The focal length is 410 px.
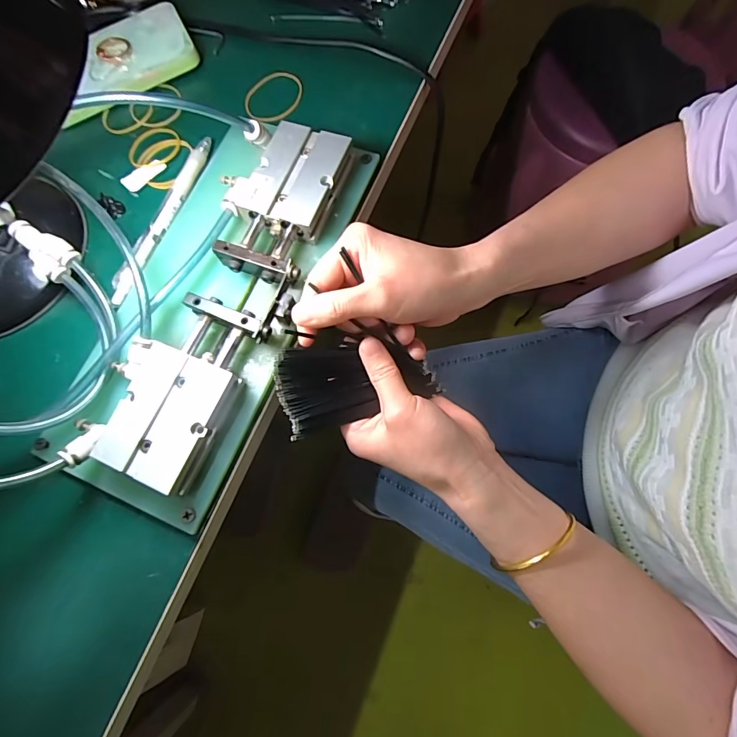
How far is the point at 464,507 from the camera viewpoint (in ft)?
0.771

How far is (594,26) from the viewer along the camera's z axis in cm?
56.9

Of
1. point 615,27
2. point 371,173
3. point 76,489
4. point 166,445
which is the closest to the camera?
point 166,445

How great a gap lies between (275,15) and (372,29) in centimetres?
8.9

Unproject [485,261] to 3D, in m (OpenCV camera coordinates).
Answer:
(0.070, -0.064, 0.246)

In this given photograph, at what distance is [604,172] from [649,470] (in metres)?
0.208

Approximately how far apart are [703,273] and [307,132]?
26.8 centimetres

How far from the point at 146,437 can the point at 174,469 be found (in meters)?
0.027

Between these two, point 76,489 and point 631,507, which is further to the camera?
point 631,507

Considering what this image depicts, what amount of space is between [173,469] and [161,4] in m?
0.392

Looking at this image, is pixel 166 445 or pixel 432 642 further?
pixel 432 642

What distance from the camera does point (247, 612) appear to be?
2.782 ft

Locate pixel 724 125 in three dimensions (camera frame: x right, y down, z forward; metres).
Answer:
(0.213, -0.146, 0.245)

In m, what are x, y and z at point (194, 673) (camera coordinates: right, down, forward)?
(-0.331, 0.578, 0.775)

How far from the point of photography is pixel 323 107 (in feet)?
1.070

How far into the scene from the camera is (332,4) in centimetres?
35.1

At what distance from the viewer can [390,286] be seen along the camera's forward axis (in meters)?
0.227

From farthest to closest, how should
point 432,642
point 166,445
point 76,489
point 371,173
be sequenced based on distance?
point 432,642
point 371,173
point 76,489
point 166,445

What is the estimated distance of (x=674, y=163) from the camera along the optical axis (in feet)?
0.871

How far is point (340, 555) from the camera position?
93.1cm

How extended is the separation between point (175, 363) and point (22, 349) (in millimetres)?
138

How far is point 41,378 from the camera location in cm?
27.8

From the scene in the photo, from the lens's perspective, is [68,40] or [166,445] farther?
[166,445]
